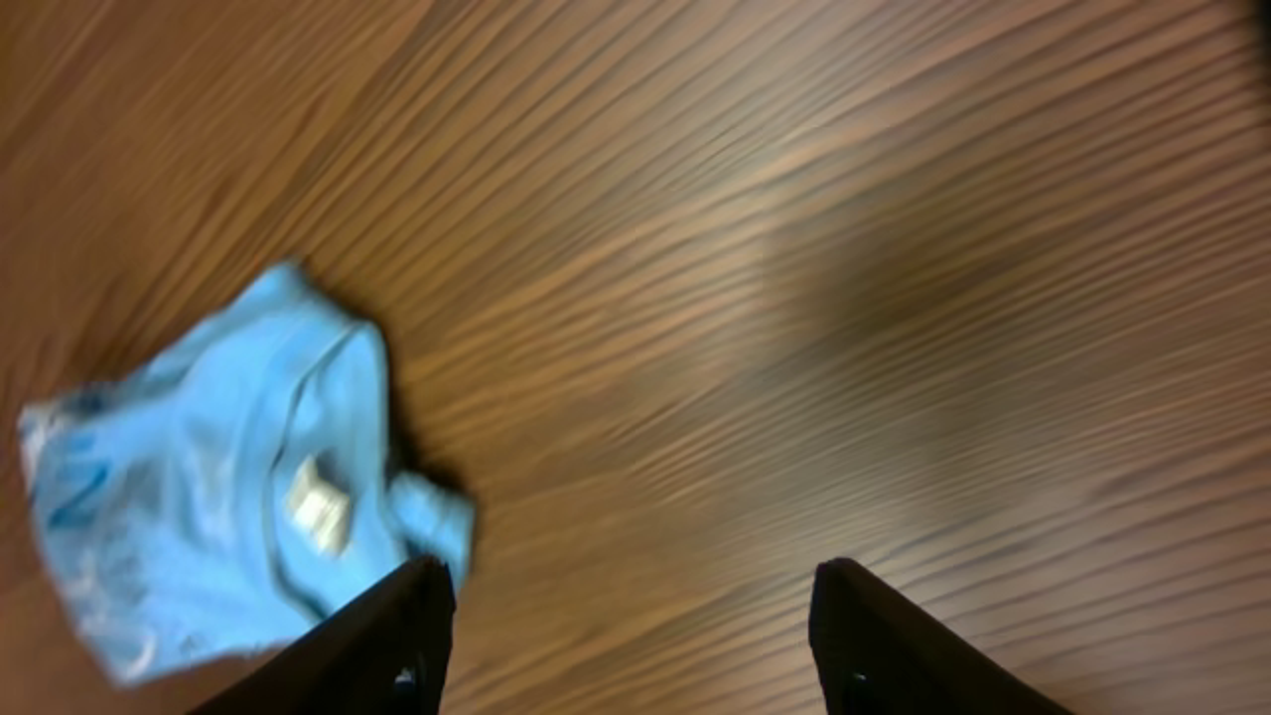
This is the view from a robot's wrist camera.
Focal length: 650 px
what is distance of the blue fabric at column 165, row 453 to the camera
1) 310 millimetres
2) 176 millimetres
1
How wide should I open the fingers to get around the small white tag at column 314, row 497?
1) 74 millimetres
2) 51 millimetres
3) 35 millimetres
3
